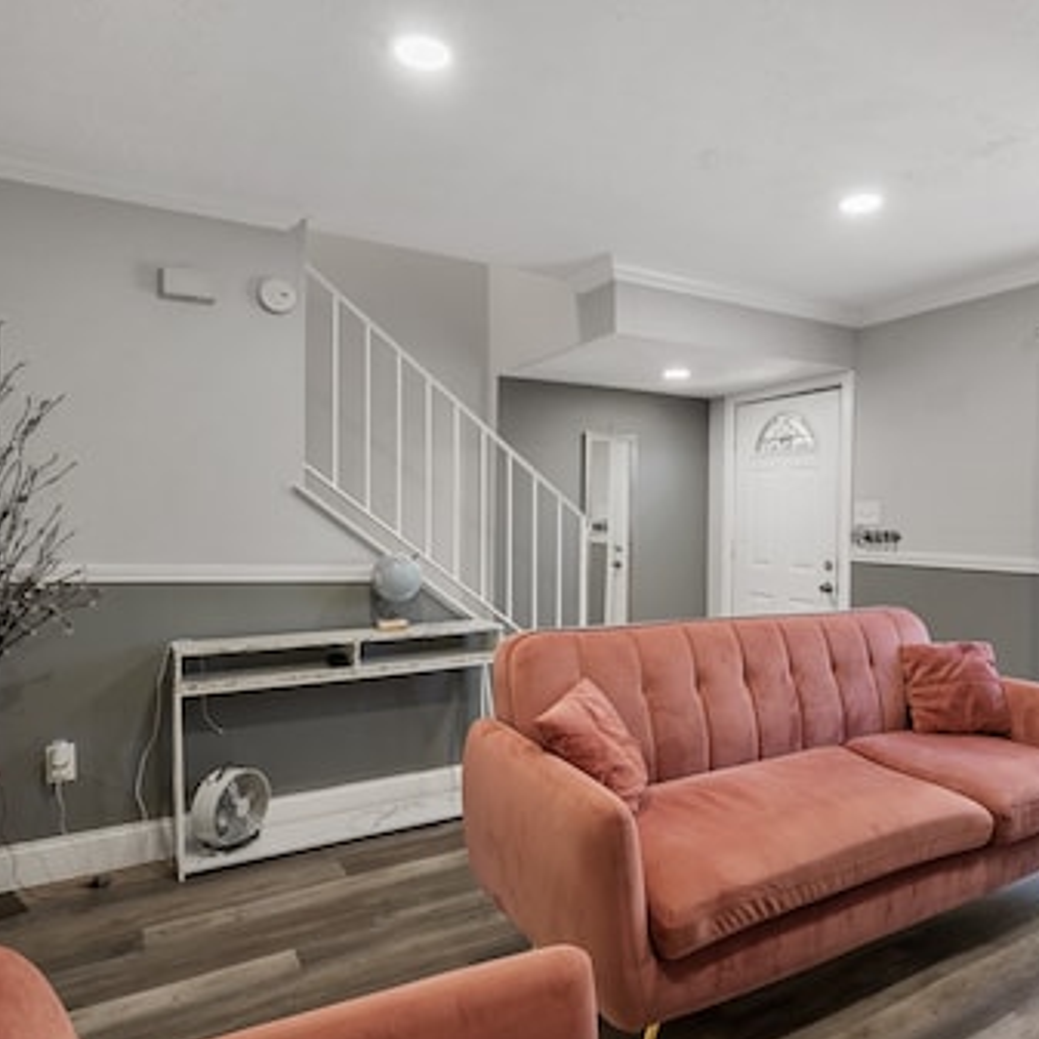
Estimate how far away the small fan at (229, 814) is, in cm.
295.5
